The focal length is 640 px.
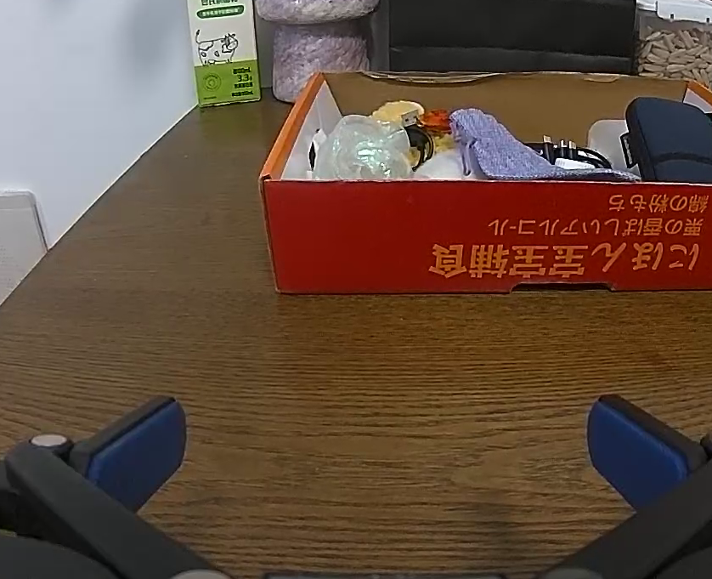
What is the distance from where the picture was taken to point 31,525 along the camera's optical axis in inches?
3.36

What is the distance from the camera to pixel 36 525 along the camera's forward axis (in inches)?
3.31

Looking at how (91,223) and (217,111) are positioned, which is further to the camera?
(217,111)

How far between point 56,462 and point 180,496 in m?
0.173

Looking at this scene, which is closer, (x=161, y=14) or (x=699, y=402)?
(x=699, y=402)

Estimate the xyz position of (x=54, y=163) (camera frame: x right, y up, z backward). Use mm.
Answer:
(-472, 188, -899)

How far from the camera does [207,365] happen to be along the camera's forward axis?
12.58 inches

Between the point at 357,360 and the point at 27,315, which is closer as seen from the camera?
the point at 357,360

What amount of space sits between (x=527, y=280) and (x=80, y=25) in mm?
737

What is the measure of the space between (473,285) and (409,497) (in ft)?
0.475

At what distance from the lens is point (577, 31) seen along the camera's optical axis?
592 millimetres

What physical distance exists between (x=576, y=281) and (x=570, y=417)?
0.100 m

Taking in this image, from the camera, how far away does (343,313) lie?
35.1 centimetres

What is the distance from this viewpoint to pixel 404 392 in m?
0.296

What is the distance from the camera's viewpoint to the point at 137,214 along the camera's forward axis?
0.472m

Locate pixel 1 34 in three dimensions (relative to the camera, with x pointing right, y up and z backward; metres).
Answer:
(-0.539, 0.369, -0.789)

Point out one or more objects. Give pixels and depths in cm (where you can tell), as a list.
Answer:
- clear crumpled wrapper (364,153)
- dark case (679,144): 37.2 cm
- red box (543,242): 33.2 cm
- desk (394,357): 31.8 cm
- purple pouch (500,153): 39.5 cm

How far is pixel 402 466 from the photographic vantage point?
258 millimetres
